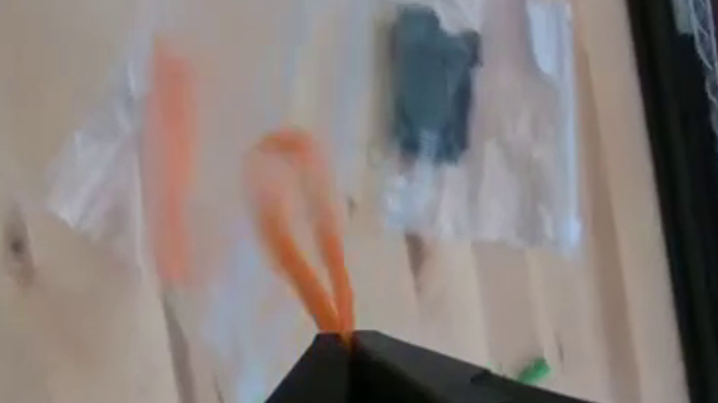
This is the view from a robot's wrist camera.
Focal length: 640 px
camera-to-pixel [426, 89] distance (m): 0.335
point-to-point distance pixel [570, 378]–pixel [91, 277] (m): 0.289
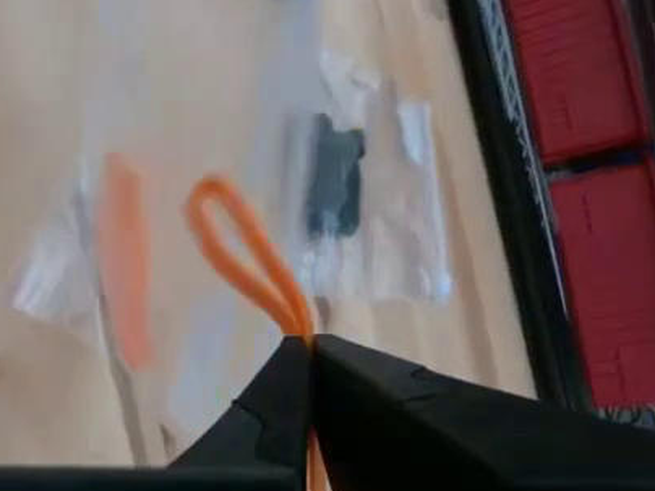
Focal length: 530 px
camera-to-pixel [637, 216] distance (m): 1.241
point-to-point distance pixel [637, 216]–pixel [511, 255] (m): 0.914
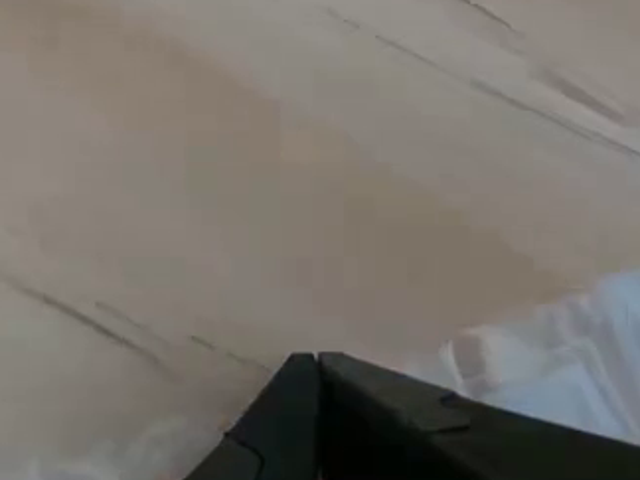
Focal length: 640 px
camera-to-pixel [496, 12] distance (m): 0.127
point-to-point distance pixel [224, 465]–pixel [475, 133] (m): 0.077
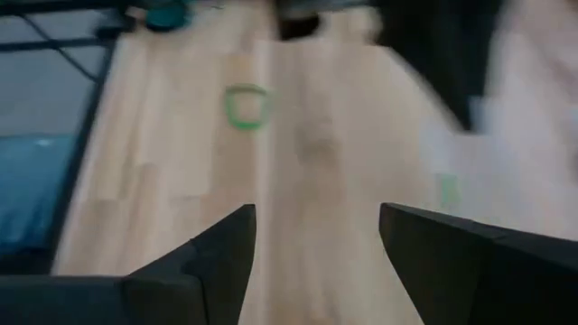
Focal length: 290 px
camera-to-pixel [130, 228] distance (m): 0.274
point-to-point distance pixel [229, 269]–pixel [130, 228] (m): 0.240
